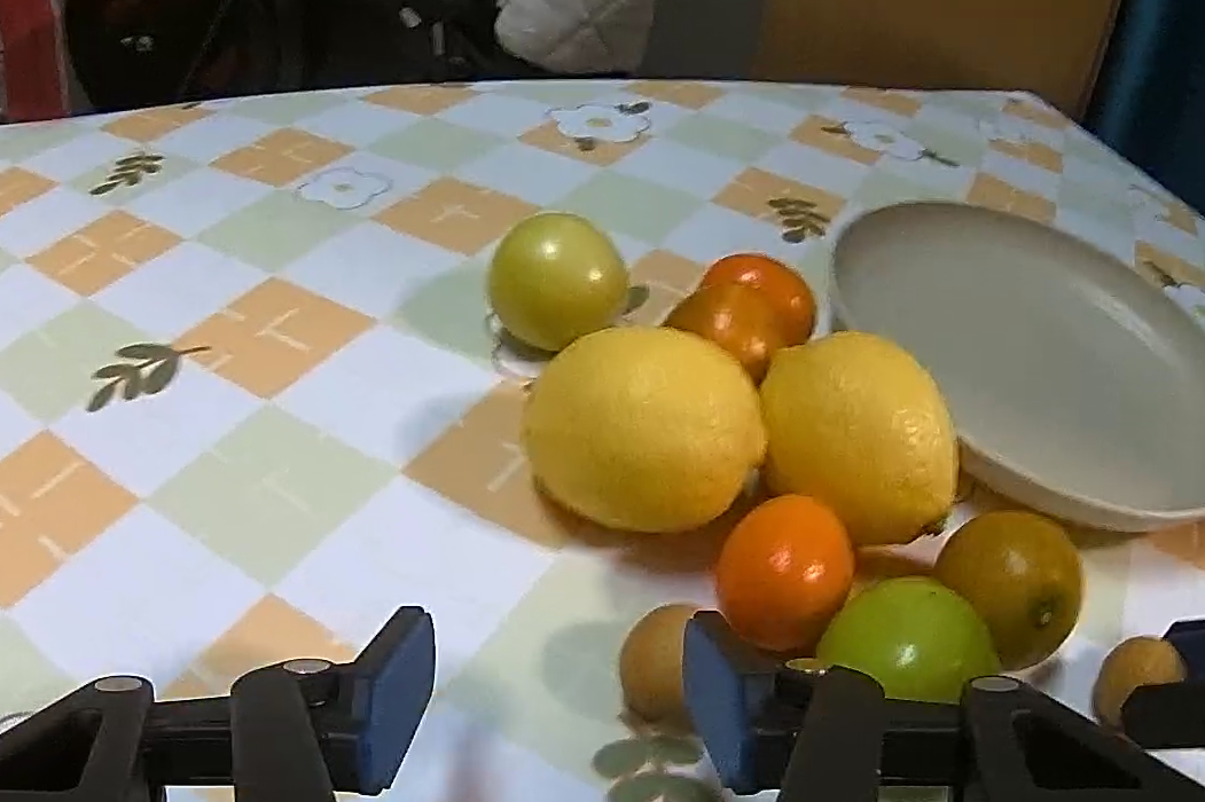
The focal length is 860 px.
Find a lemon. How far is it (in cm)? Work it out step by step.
Pixel: (641, 424)
Endpoints: (523, 429), (761, 429)
Size in the image = 761 − 523 = 238 px
True size ≈ 6.4 cm
Depth = focal length × true size ÷ size in the image = 860 × 6.4 ÷ 238 = 23.1 cm
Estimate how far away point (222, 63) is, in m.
1.16
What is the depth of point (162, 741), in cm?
8.8
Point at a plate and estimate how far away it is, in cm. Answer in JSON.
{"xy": [1093, 403], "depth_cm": 30.4}
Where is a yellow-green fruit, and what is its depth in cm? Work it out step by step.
Pixel: (558, 284)
Endpoints: (493, 308), (615, 247)
Size in the image = √((615 − 493)² + (308 − 247)²) = 136 px
True size ≈ 4.7 cm
Depth = focal length × true size ÷ size in the image = 860 × 4.7 ÷ 136 = 29.7 cm
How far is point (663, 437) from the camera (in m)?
0.21
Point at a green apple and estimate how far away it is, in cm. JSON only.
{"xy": [915, 636], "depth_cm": 17.5}
